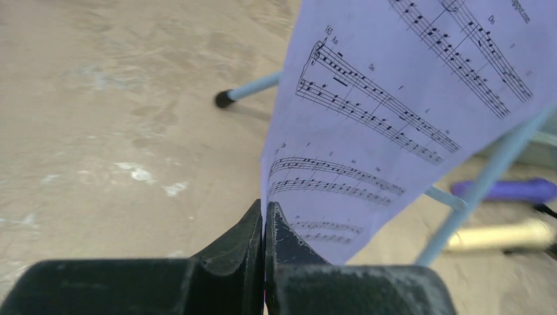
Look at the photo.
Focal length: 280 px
Input: I'd like the distance from the camera to the spot at <9, 222>. Measure in cm. Reply in plain English.
Output: The spot at <9, 222> sits about 23.0cm away.
Input: Between the spot at <201, 25> and the spot at <340, 151>, which is at greater depth? Reply in plain English.
Output: I'd go with the spot at <201, 25>.
Input: How much distance separates the camera from the spot at <106, 66>? Measure in cm. Reply in plain English.
Output: Maybe 31.5cm.
Input: Judge whether the spot at <333, 33> lies more than 7cm away from the camera. Return a boolean.
Output: true
